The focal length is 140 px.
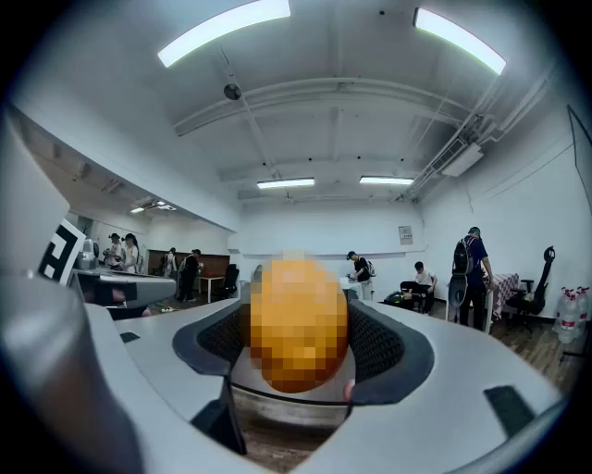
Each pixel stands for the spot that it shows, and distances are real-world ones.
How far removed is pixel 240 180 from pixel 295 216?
2055 millimetres

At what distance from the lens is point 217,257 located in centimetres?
480.6

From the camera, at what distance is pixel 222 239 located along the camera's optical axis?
4.978m

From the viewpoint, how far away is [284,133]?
100.21 inches

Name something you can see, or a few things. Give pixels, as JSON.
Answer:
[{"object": "food", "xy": [298, 320]}]

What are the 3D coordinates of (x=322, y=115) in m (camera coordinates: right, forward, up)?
(0.476, 2.113, 2.129)

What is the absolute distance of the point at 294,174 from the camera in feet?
12.302

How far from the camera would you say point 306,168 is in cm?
348.2

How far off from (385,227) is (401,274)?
1.574m

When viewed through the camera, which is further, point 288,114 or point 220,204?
point 220,204

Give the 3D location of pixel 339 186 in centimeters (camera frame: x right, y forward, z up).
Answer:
(133.8, 410.6, 140.6)

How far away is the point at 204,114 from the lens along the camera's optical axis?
6.093 ft

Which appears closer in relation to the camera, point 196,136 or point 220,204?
point 196,136

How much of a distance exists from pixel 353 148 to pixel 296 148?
129.6 cm

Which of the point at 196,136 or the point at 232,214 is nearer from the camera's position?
the point at 196,136

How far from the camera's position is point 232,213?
14.186 ft

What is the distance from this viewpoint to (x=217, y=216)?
3.617m

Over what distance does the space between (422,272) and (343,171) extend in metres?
3.402
